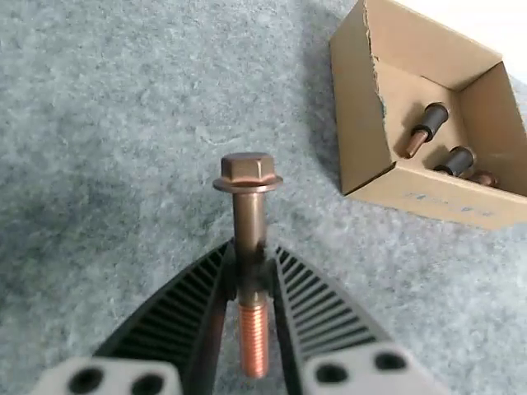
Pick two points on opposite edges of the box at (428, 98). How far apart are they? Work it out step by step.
Physical size ≈ 15.9 cm
Opposite edges: (428, 17), (428, 216)
Size in pixels = 216 - 17 = 199 px
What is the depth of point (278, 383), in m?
0.184
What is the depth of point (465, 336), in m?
0.250
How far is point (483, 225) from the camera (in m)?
0.294
